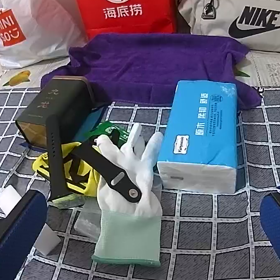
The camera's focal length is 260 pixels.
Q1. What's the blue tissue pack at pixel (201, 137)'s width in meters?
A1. 0.084

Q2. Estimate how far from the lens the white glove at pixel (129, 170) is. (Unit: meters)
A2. 0.287

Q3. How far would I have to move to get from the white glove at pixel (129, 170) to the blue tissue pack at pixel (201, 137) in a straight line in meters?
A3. 0.091

